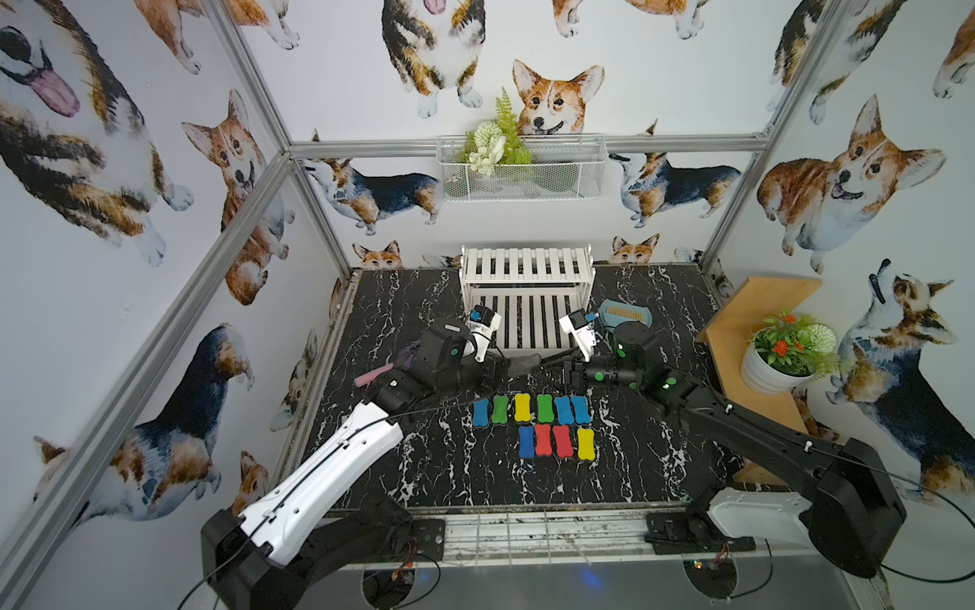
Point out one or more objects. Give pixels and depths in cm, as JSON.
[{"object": "white potted red flower plant", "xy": [779, 358], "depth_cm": 77.7}]
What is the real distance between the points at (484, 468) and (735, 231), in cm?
97.8
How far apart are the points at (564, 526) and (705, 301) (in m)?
0.767
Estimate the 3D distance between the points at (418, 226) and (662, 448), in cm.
88.7
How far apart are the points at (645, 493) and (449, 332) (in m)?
0.585
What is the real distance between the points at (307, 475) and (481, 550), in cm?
45.9
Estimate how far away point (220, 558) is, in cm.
41.8
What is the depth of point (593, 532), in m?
0.768
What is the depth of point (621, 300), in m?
1.161
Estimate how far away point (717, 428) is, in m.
0.536
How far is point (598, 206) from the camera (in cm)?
112.0
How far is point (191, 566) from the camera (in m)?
0.414
